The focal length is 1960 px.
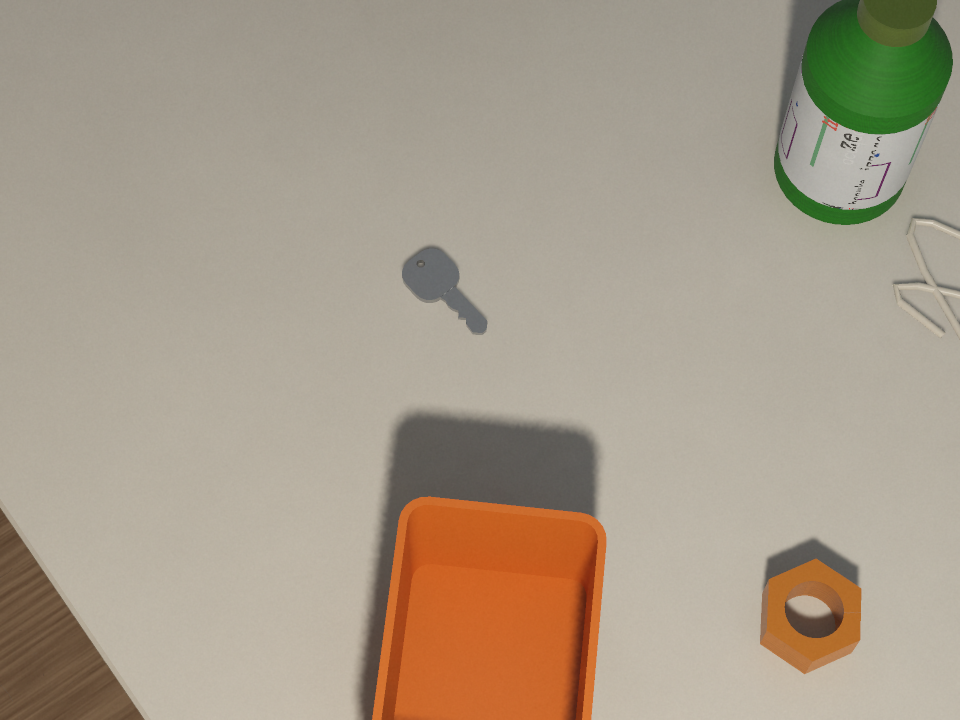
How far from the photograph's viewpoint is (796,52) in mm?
942

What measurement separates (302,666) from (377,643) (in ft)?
0.107

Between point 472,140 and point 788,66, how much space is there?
0.516 ft

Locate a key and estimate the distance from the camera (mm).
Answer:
[441,286], 886 mm

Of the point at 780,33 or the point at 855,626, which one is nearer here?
the point at 855,626

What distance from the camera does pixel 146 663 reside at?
817 millimetres

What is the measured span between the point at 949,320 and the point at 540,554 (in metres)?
0.225

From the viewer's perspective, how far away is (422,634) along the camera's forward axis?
2.690 feet

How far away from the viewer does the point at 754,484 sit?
0.852 metres

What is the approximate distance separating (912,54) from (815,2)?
159 mm

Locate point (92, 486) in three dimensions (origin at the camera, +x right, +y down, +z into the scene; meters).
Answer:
(-0.168, 0.055, 0.849)

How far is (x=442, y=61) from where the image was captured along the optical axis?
93.8 cm

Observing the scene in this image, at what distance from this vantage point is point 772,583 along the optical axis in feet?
2.665

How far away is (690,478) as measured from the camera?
0.853 meters

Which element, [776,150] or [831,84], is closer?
[831,84]

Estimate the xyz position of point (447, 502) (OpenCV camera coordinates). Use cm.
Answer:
(-1.3, 5.6, 76.5)

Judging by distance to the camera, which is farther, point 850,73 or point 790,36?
point 790,36

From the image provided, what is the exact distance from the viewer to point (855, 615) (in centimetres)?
80.7
